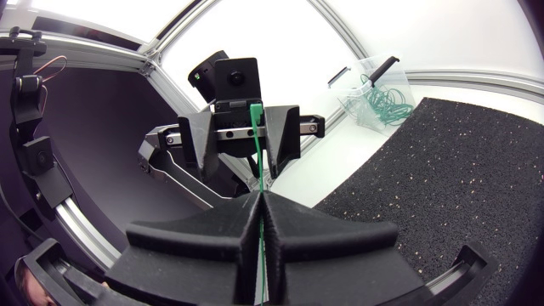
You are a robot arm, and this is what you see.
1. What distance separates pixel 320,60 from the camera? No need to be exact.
approximately 0.75 m
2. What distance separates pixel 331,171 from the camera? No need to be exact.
approximately 0.56 m
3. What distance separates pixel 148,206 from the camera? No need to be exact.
approximately 1.25 m
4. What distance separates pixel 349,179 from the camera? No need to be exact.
approximately 0.45 m
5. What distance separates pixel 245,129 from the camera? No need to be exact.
approximately 0.18 m
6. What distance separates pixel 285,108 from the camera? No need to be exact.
approximately 0.16 m
